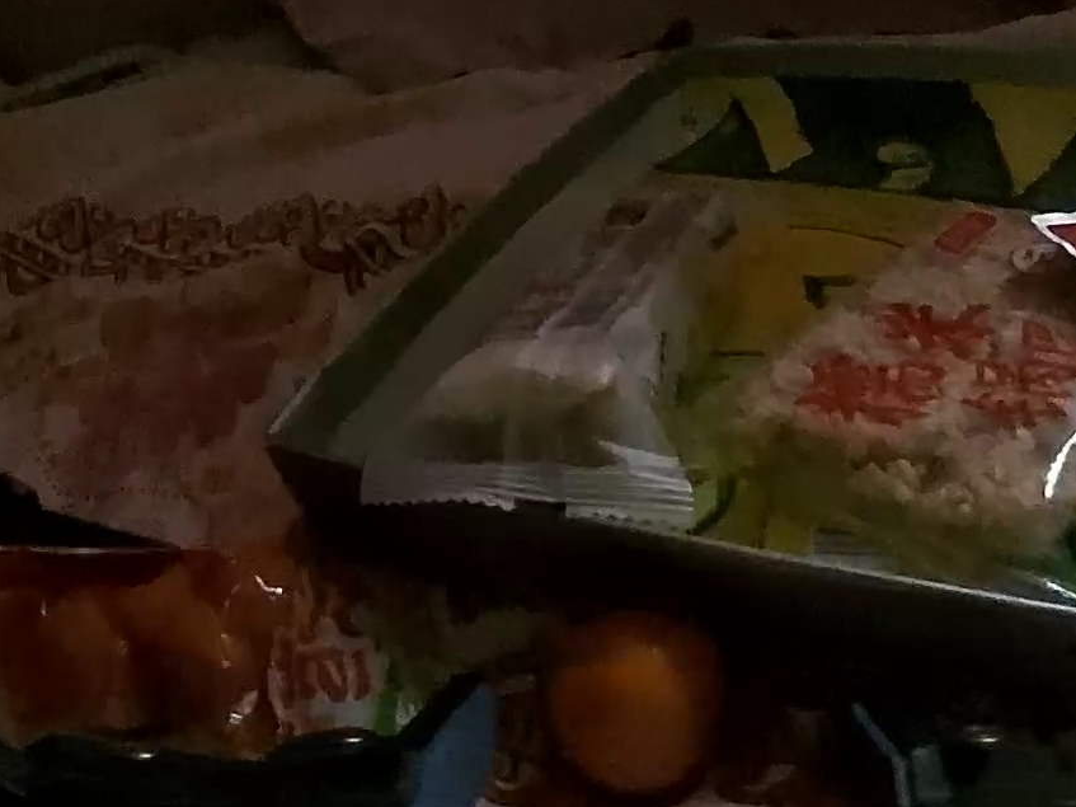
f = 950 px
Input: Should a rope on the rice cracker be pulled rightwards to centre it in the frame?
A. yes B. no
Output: B.
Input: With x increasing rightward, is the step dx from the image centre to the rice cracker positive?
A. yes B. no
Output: A.
